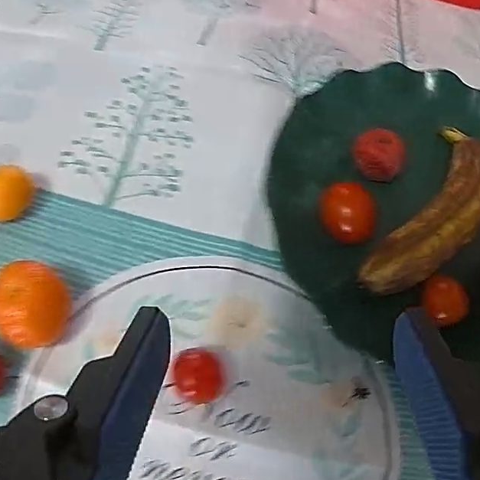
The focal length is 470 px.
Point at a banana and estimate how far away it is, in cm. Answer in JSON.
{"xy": [446, 223], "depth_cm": 25.3}
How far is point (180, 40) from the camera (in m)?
0.365
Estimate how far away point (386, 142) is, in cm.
29.3
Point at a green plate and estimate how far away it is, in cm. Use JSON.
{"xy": [391, 96], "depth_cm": 33.9}
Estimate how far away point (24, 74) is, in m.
0.324
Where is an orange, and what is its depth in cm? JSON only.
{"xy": [25, 296], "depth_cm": 20.5}
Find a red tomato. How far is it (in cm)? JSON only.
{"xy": [348, 210], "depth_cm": 26.4}
